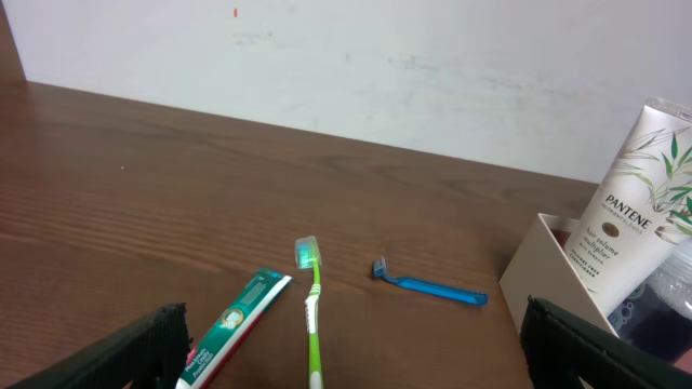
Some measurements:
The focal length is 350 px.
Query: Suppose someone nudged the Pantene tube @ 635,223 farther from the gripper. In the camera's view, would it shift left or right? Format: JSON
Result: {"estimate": "right"}
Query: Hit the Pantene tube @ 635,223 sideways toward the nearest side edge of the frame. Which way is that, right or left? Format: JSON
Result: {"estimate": "right"}
